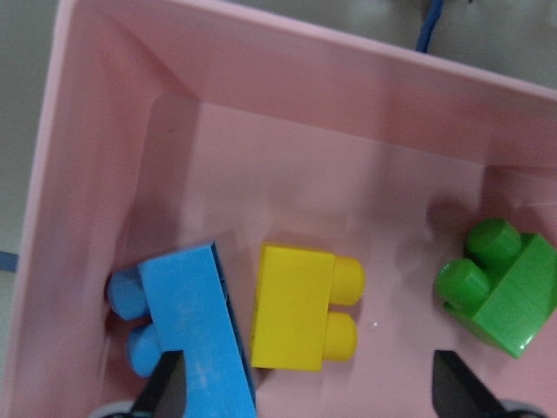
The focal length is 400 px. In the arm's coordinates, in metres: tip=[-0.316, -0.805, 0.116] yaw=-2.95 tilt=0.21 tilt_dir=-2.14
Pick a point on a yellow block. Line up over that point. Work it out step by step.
Yellow block: pixel (297, 334)
Spot straight below the gripper: (283, 312)
Gap right in the picture ~ 0.008 m
Gap up in the picture ~ -0.014 m
Picture right, in the arm's axes = (cos(yaw), sin(yaw)) = (cos(-2.95), sin(-2.95)) = (-0.982, -0.190)
Picture up, in the arm's axes = (-sin(yaw), cos(yaw)) = (0.190, -0.982)
Move = gap right * picture right + gap up * picture up = 0.008 * (-0.982, -0.190) + (-0.014) * (0.190, -0.982) = (-0.011, 0.012) m
Target = tip + move = (-0.316, -0.805) + (-0.011, 0.012) = (-0.327, -0.793) m
Distance to move = sqrt((-0.011)**2 + 0.012**2) = 0.016 m
Lined up before moving (within 0.02 m)? 0.016 < 0.02, so yes
